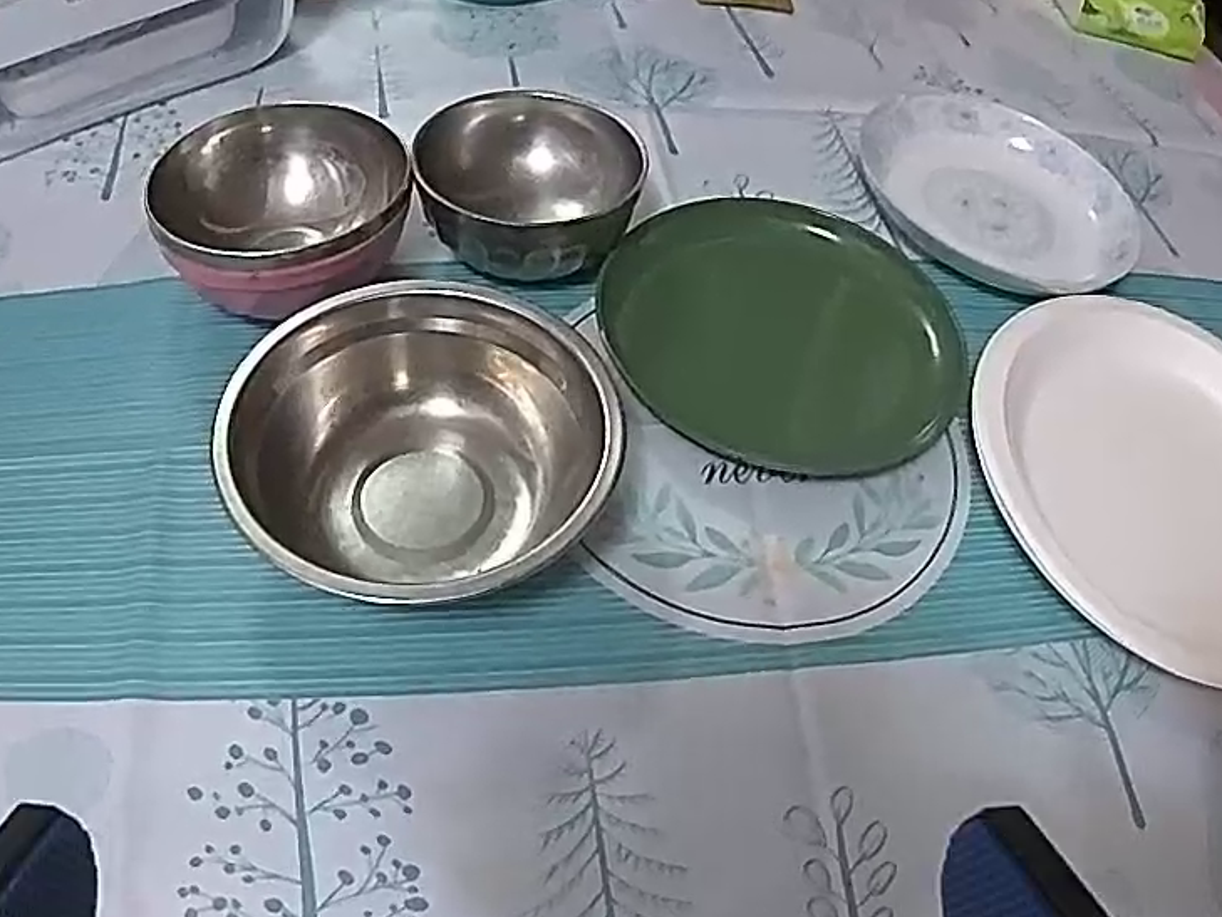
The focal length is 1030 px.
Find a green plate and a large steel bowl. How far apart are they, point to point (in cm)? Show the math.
Green plate: pixel (771, 331), depth: about 46.0 cm
Large steel bowl: pixel (418, 445), depth: about 42.4 cm
Difference across the image: about 16.8 cm
Depth difference = 46.0 - 42.4 = 3.6 cm
Straight-line distance = sqrt(difference across the image^2 + depth difference^2) = sqrt(16.8^2 + 3.6^2) = 17.2 cm
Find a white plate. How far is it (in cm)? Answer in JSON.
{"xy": [1154, 468], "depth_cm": 43.0}
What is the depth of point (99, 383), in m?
0.45
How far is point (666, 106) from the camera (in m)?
0.58
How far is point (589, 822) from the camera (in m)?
0.34
